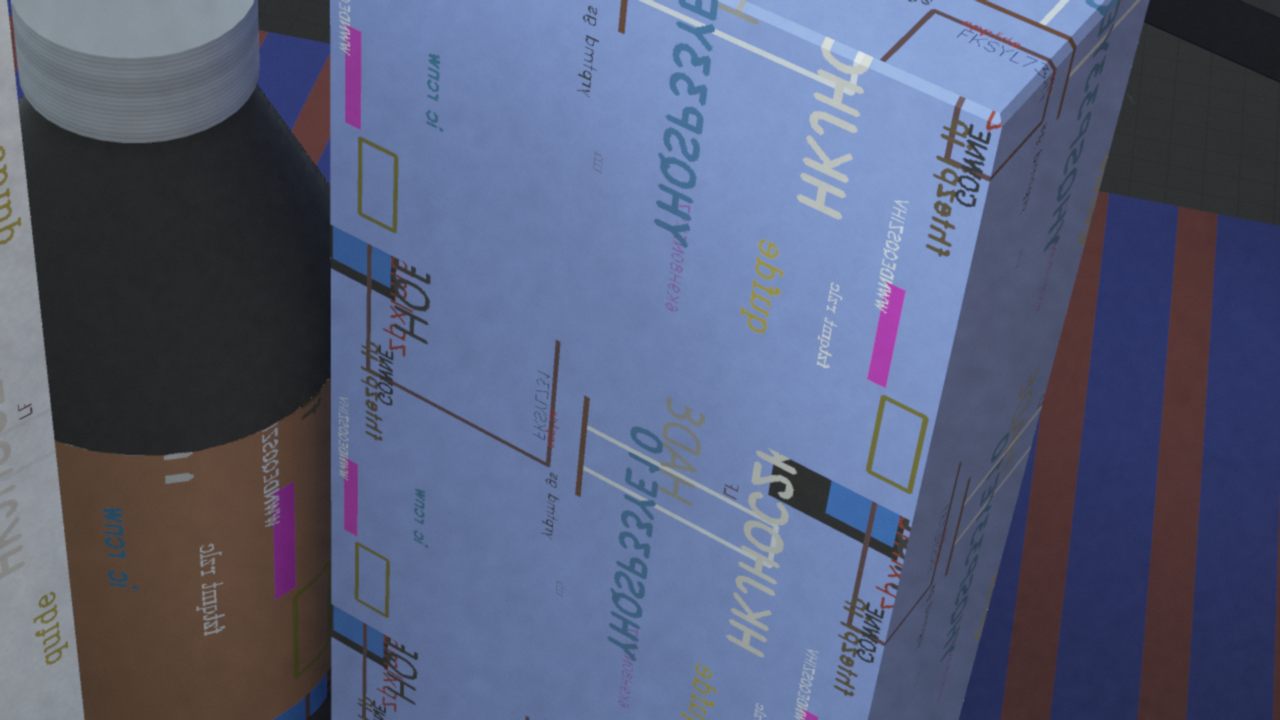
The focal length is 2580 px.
Which is closer: the spot at (23, 291), the spot at (514, 443)?
Answer:
spot at (23, 291)
I want to know how far the spot at (914, 433) is from the camera. In centimeters, please.
Answer:
28.0
hey which is further back, the spot at (187, 22) or the spot at (1215, 30)
Answer:
spot at (1215, 30)
